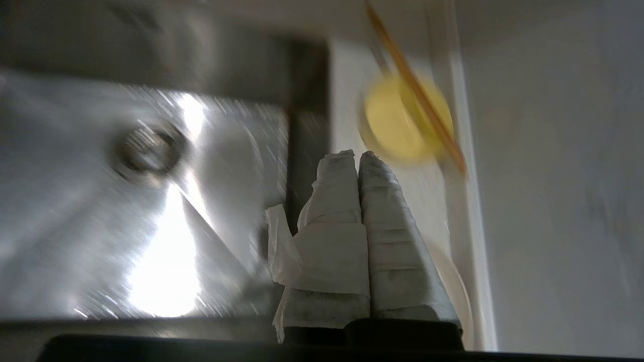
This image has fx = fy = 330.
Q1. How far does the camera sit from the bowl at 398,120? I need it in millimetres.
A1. Along the camera's viewing axis, the bowl at 398,120 is 437 mm out.

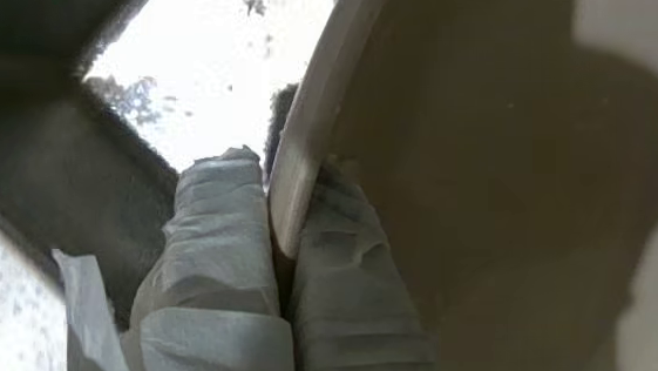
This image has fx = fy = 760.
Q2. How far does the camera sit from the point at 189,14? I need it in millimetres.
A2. Along the camera's viewing axis, the point at 189,14 is 423 mm out.

